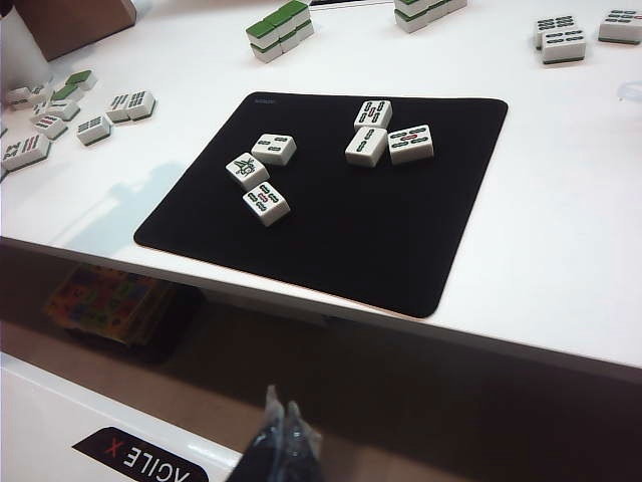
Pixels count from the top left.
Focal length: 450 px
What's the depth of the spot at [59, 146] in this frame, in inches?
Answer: The spot at [59, 146] sits about 29.1in away.
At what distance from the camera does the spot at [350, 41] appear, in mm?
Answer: It's 698mm away.
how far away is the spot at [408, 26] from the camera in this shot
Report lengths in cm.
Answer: That's 65.9cm.
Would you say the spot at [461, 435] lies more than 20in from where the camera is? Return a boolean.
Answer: True
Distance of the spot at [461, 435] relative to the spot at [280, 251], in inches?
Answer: 30.4in
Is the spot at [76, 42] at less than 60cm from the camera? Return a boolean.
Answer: False
